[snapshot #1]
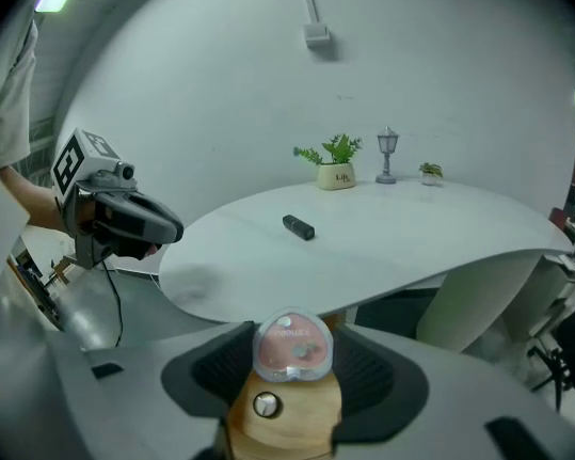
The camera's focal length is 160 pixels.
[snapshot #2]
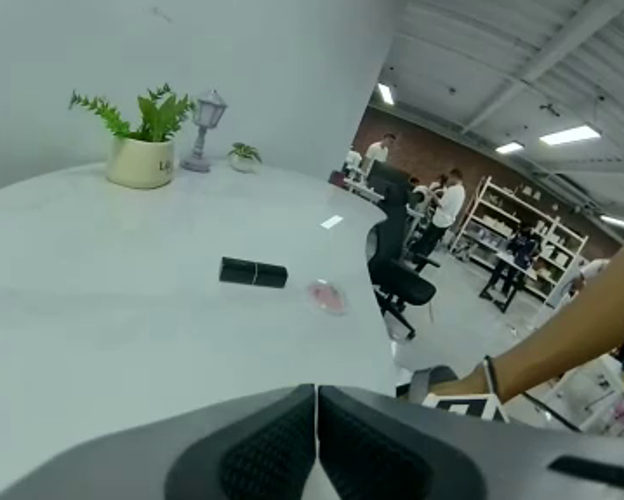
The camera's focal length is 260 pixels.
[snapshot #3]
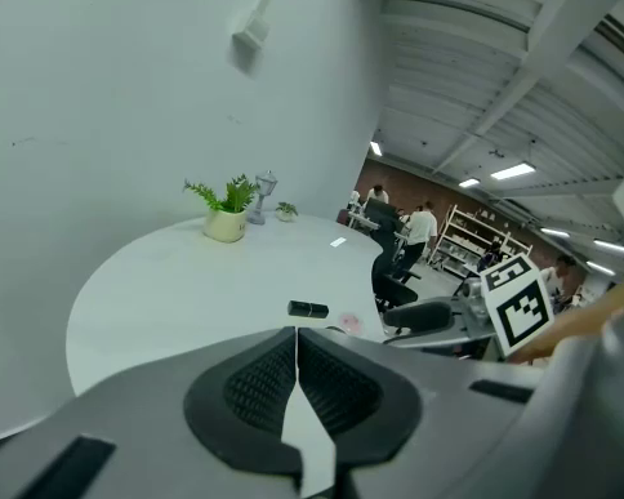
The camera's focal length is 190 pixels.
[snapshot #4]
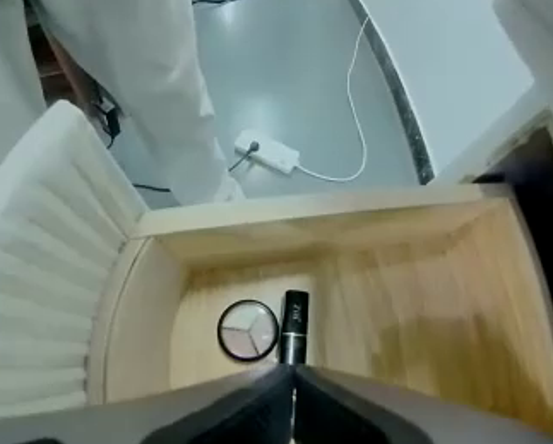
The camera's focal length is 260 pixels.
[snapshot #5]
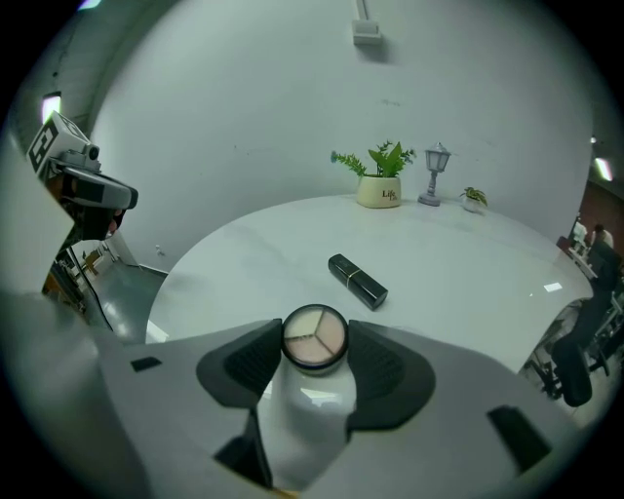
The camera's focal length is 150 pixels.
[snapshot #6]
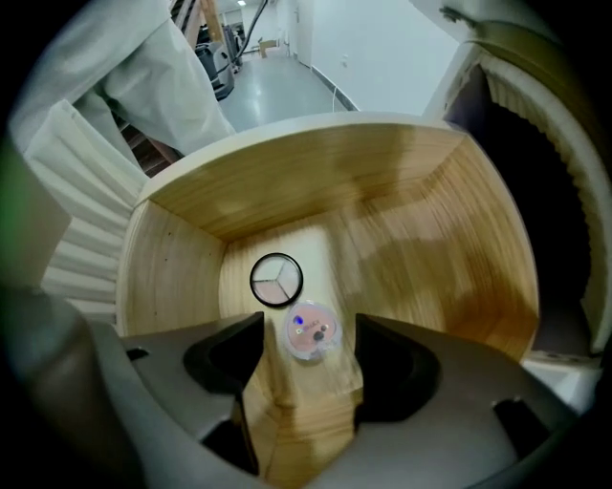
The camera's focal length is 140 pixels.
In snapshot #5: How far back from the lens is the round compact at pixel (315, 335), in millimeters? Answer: 110 mm or so.
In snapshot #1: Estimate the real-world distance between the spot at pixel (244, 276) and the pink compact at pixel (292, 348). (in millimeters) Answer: Straight line: 125 mm.
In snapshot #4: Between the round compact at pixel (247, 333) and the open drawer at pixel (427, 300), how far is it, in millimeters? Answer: About 177 mm.
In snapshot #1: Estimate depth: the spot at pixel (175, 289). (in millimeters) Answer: About 204 mm from the camera.
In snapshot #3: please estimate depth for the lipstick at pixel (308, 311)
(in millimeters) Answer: Estimated at 341 mm.
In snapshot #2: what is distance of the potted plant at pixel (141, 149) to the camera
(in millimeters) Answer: That's 370 mm.
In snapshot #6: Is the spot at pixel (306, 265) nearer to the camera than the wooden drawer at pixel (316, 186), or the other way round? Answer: The wooden drawer at pixel (316, 186), I think.
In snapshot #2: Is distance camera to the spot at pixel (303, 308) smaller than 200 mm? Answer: No
